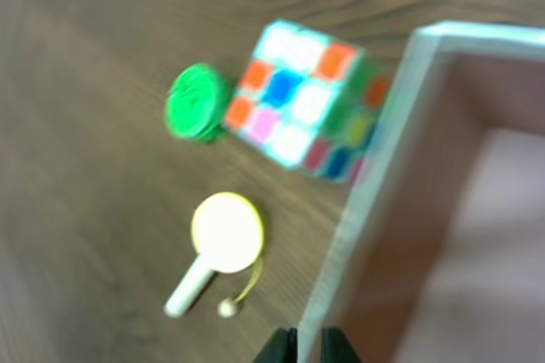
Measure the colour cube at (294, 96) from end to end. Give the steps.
Physical size ~ 7.0 cm
Endpoints: (243, 76), (373, 127)
Apparent size = sqrt((373 - 243)**2 + (127 - 76)**2) = 140 px
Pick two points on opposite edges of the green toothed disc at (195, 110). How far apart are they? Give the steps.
Physical size ~ 5.3 cm
Endpoints: (191, 139), (202, 64)
Apparent size = sqrt((202 - 191)**2 + (139 - 64)**2) = 76 px
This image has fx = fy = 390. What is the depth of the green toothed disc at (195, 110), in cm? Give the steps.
Depth = focal length * physical size / apparent size = 390 * 5.3 / 76 = 27.2 cm
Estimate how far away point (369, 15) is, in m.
0.23
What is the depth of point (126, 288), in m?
0.33
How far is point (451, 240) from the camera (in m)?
0.18
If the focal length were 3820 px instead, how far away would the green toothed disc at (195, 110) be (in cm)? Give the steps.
Depth = focal length * physical size / apparent size = 3820 * 5.3 / 76 = 266.4 cm
